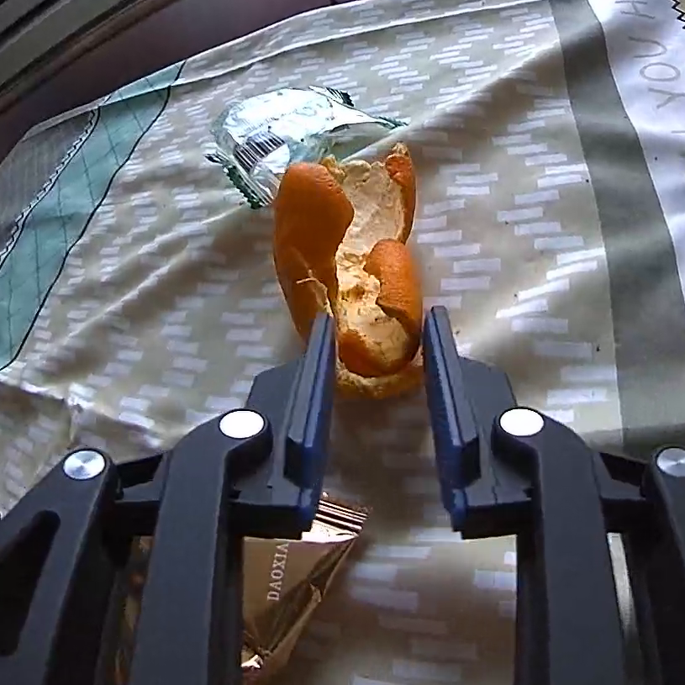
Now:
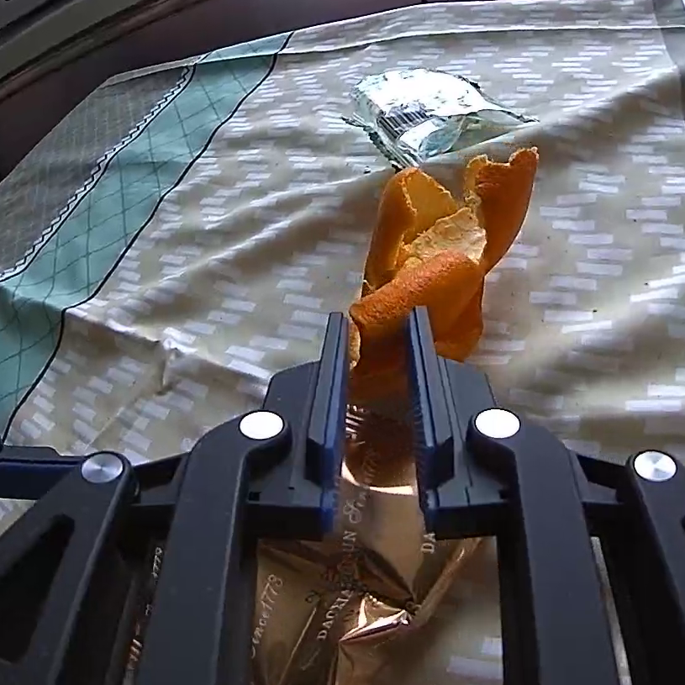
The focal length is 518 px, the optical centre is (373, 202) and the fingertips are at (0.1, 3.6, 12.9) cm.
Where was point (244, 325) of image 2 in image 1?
[134, 375]
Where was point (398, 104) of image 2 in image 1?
[251, 135]
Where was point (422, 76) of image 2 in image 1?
[285, 95]
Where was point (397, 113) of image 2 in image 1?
[250, 144]
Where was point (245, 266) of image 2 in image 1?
[133, 316]
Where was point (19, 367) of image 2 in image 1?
out of view
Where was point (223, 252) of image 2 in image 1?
[114, 304]
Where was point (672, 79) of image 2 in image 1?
[553, 55]
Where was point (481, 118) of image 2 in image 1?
[346, 131]
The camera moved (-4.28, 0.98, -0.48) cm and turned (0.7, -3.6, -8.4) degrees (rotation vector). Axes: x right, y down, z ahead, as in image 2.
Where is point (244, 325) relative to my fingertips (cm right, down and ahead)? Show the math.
Match in image 1: (134, 375)
Lens distortion: too large to triangulate
Depth ≈ 19.0 cm
Right of the camera ≈ -4.9 cm
Down from the camera ≈ 4.7 cm
From the fingertips = (right, down, depth) − fingertips = (-4.9, 4.7, 19.0) − (0.1, 3.6, 12.9) = (-5.0, 1.1, 6.1) cm
Would closing now pinch that exact spot? no
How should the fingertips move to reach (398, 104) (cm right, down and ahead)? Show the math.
Match in image 1: (251, 135)
Lens distortion: small
Without the rotation = (251, 135) rotated by (-0.7, 3.6, 8.4) degrees = (295, 128)
Parallax in x = 295 − 398 = -103 px
Pixels from centre = 295 − 373 = -78 px
Depth = (focal length × move right − pixels from centre × move ahead) / parallax = (518 × (-4.28) − (-78) × (-0.48)) / (-103) = (-2217.04 − 37.44) / (-103) = -2254.48 / (-103) = 21.9 cm
Right of the camera = (x − centre x) × depth / focal length = (398 − 373) × 21.9 / 518 = 1.1 cm
Down from the camera = (y − centre y) × depth / focal length = (104 − 202) × 21.9 / 518 = -4.1 cm
From the fingertips = (right, down, depth) − fingertips = (1.1, -4.1, 21.9) − (0.1, 3.6, 12.9) = (1.0, -7.7, 9.0) cm
Would closing now pinch that exact spot? no
